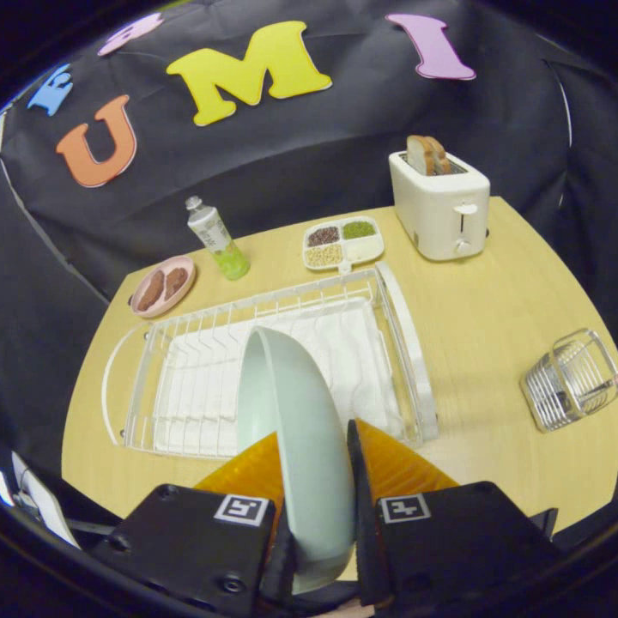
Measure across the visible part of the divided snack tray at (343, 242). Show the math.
Real span ≈ 17.4 cm
Edges: (302, 254), (382, 237)
Apparent span = sqrt((382 - 302)^2 + (254 - 237)^2) = 82 px
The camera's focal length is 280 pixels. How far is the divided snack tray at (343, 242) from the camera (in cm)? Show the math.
Depth = focal length * real span / apparent span = 280 * 17.4 / 82 = 59.4 cm
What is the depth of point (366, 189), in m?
0.67
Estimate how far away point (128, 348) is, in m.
0.52
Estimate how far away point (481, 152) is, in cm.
54.8
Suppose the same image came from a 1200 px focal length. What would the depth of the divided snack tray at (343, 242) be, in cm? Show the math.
Depth = focal length * real span / apparent span = 1200 * 17.4 / 82 = 254.6 cm
